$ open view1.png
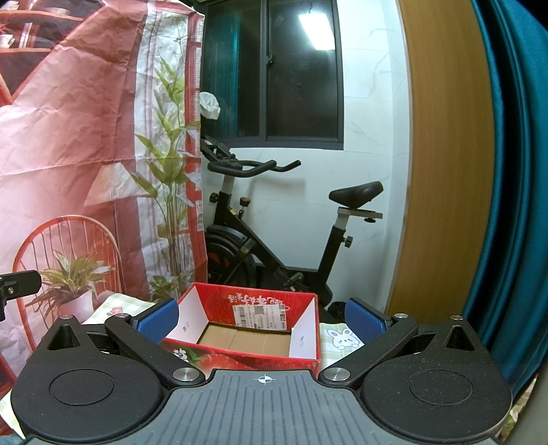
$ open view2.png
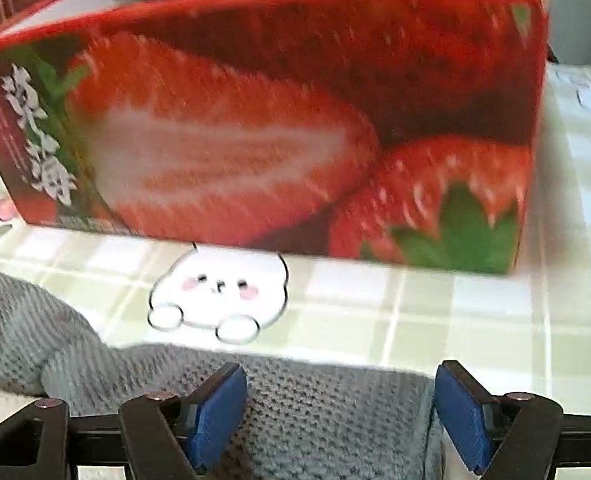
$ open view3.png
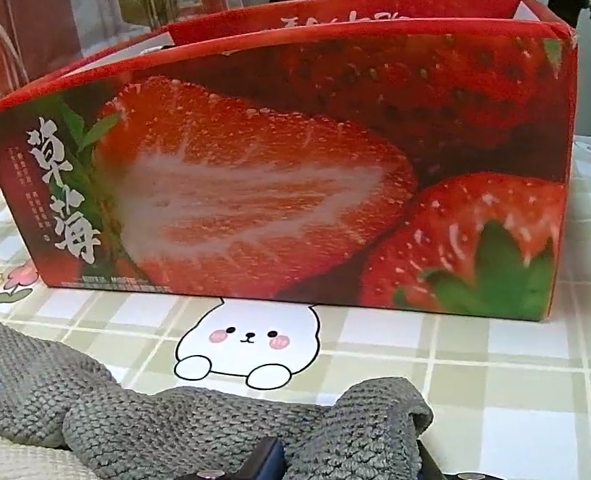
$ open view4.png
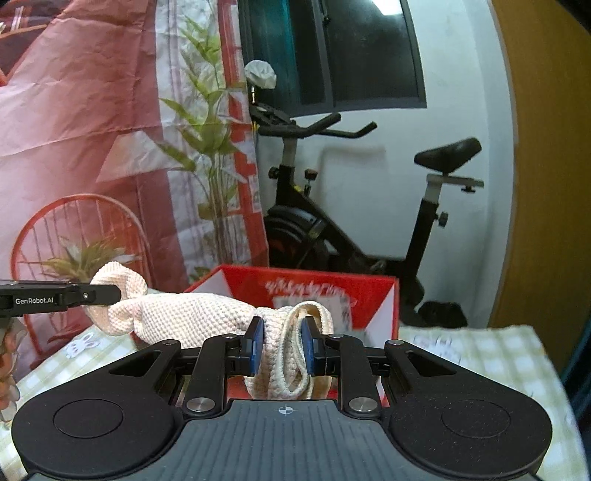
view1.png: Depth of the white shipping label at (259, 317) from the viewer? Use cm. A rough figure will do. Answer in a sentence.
Looking through the camera, the white shipping label at (259, 317) is about 63cm away.
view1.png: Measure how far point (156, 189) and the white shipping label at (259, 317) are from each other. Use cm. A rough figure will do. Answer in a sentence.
The direct distance between point (156, 189) and the white shipping label at (259, 317) works out to 64cm.
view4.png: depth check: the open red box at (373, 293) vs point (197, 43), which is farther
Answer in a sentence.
Of the open red box at (373, 293) and point (197, 43), the camera is farther from point (197, 43).
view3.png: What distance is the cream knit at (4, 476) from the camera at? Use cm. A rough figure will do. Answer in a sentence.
The cream knit at (4, 476) has a depth from the camera of 13cm.
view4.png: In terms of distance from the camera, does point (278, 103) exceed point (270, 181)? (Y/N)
Y
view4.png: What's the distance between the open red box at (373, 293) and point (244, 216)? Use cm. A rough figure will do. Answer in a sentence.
Measured in 3D, the distance from the open red box at (373, 293) to point (244, 216) is 73cm.
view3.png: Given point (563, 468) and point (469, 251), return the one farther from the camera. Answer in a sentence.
As for point (563, 468) and point (469, 251), the farther away is point (469, 251).
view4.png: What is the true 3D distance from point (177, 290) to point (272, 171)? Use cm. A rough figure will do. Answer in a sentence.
In the real scene, point (177, 290) and point (272, 171) are separated by 64cm, point to point.
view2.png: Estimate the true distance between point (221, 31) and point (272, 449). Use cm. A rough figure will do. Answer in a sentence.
The 3D distance between point (221, 31) and point (272, 449) comes to 15cm.
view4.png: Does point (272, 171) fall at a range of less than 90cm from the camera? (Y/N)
N
